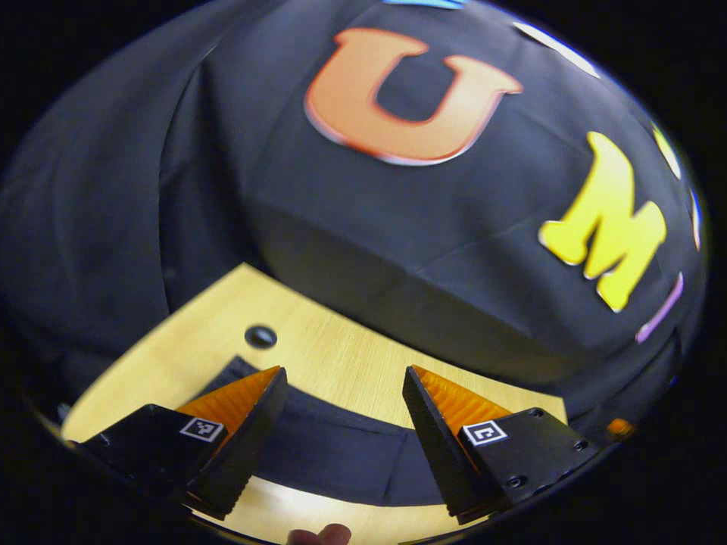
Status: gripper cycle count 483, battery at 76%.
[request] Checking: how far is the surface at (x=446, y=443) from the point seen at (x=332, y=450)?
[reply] Measured in 3D, the distance from the surface at (x=446, y=443) to the point seen at (x=332, y=450) is 26.8 cm.
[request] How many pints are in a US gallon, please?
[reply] 8 US pints
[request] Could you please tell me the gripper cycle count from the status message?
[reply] 483 cycles
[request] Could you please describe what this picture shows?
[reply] A wide-angle view from a gripper shows its two black and orange fingers over a light wooden surface with a dark strip of material on it, in front of black fabric decorated with colourful letters.
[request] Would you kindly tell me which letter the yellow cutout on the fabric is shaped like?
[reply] It is shaped like the letter M.
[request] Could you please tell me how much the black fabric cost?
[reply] I'm sorry, but the photo doesn't show what the fabric cost.
